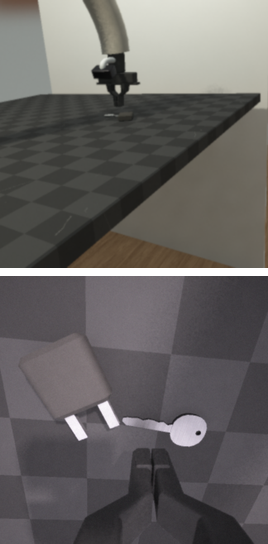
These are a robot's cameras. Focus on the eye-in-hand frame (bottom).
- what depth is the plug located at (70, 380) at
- That's 3.7 inches.
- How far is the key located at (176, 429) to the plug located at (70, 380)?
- About 2.9 inches, straight-line.
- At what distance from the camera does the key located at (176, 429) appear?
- It's 4.9 inches away.
